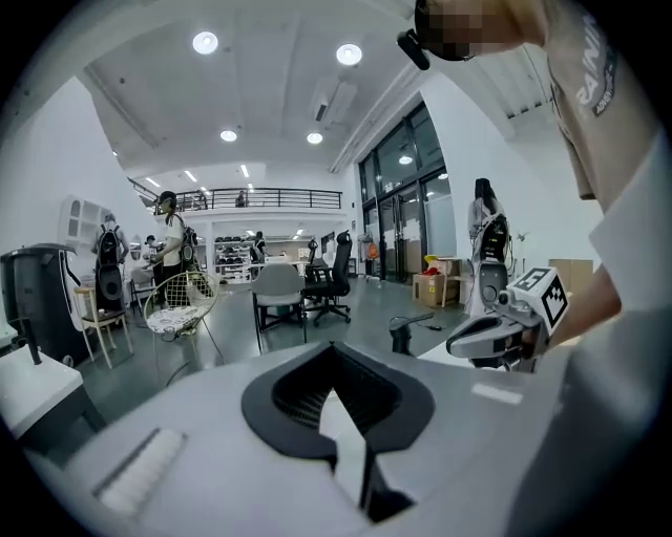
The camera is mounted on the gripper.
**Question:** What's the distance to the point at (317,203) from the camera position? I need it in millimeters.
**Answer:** 5868 mm

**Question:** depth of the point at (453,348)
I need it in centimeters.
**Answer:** 16 cm

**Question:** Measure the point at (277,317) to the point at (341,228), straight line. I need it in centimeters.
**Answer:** 503 cm

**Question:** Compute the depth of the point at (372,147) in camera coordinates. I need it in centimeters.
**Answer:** 458 cm

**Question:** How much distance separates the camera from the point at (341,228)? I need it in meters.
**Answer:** 6.31 m

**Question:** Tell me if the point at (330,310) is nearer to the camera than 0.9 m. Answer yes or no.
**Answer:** No

